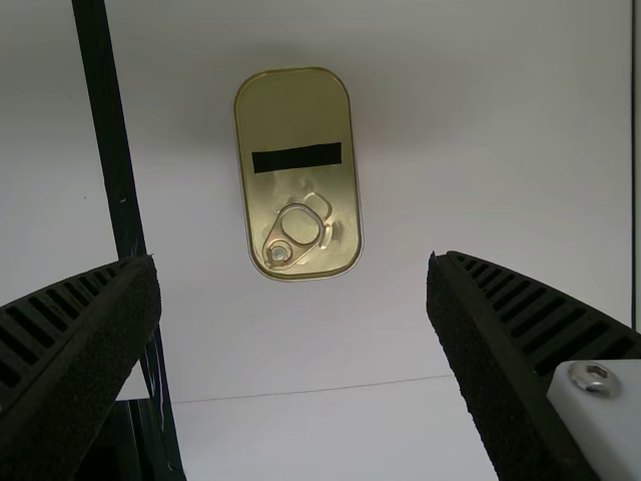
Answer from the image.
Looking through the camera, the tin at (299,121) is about 19 centimeters away.
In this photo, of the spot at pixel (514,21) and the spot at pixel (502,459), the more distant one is the spot at pixel (514,21).
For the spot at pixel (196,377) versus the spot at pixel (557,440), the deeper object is the spot at pixel (196,377).
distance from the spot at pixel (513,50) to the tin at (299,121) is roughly 14 centimeters
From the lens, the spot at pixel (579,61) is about 23 centimeters away.
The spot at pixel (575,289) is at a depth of 25 centimeters.
